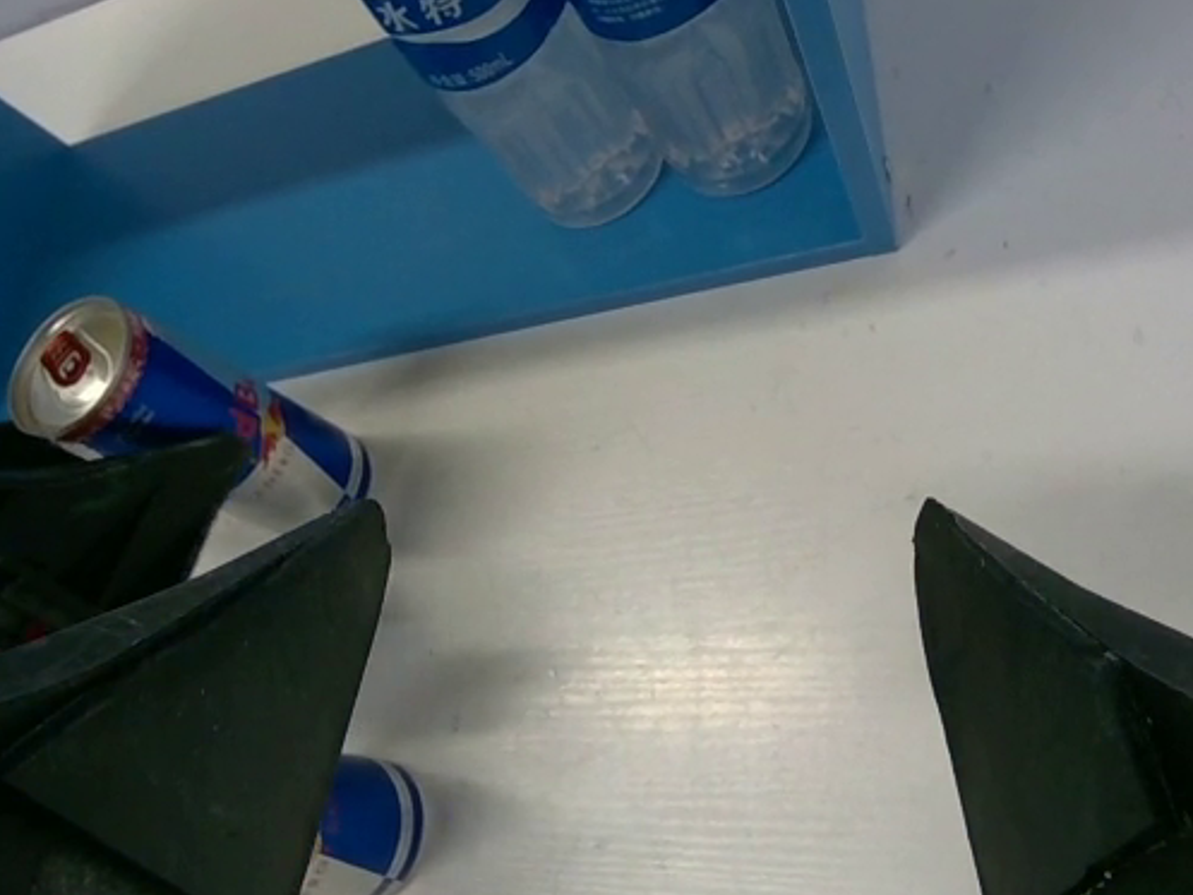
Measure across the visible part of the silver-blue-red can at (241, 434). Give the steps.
Actual size ≈ 13.3 cm
Endpoints: (25, 348), (368, 485)
Size in the image = √((368 - 25)² + (485 - 348)²) = 369 px
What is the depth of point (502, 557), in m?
0.382
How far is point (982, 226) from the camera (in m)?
0.364
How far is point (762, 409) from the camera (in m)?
0.367
